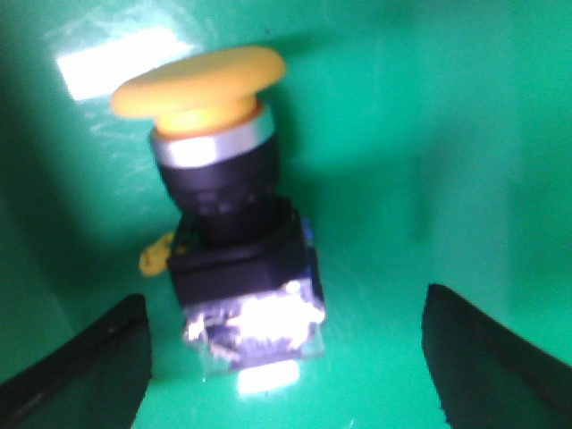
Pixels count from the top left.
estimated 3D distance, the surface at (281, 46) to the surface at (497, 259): 9.9 cm
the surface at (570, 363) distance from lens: 16.4 cm
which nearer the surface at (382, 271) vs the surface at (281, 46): The surface at (281, 46)
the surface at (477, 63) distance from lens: 12.5 cm
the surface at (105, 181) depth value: 12.7 cm
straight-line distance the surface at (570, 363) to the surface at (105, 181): 17.4 cm
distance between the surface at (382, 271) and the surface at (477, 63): 6.9 cm
